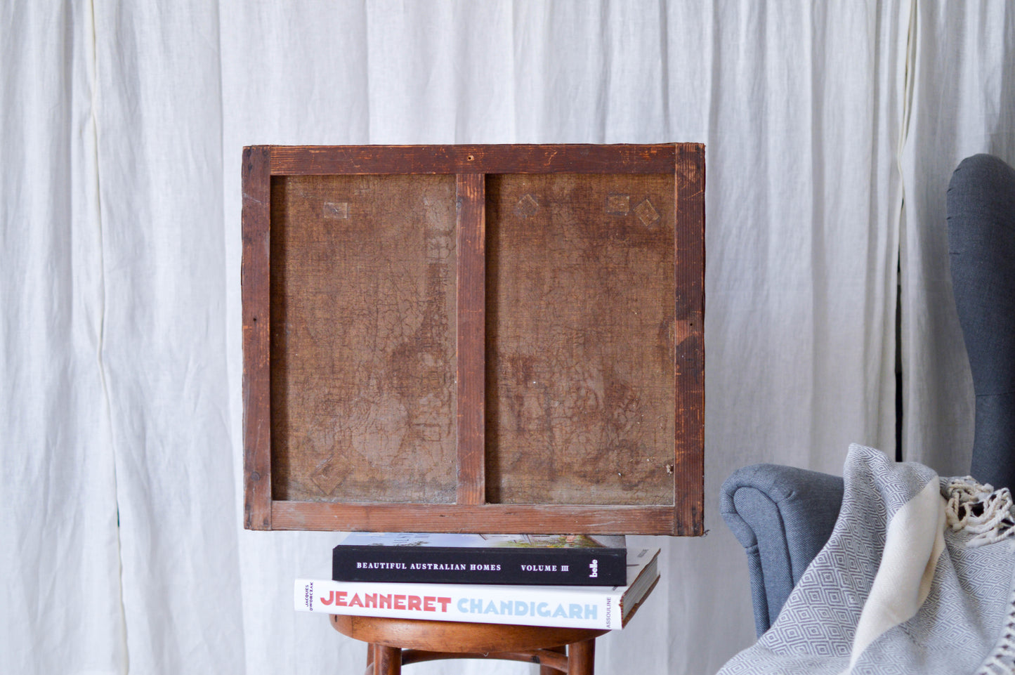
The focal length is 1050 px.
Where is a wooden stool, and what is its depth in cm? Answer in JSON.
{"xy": [469, 643], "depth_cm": 99.4}
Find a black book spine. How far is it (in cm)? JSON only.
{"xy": [480, 565], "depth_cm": 101.5}
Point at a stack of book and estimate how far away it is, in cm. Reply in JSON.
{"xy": [486, 579], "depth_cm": 101.3}
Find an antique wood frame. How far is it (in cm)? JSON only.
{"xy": [473, 338], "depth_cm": 103.8}
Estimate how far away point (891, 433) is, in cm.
141.3
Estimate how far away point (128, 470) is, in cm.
141.6
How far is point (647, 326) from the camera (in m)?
1.036
